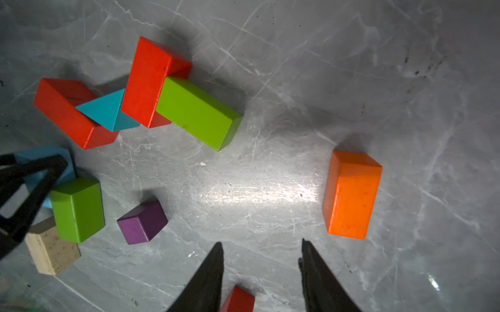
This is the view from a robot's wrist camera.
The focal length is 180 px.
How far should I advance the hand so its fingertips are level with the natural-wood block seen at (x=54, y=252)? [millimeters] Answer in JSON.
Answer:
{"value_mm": 84}
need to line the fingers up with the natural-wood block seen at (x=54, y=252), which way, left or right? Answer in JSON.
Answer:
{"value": "left"}
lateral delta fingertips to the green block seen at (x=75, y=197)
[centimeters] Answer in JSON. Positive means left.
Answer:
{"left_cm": 19.7}
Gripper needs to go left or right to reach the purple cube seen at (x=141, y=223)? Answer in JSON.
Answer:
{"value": "left"}
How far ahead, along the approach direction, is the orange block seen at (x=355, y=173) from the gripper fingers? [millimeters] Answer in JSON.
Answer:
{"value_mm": 47}
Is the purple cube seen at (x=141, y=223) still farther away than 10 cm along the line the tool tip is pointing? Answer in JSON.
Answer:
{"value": false}
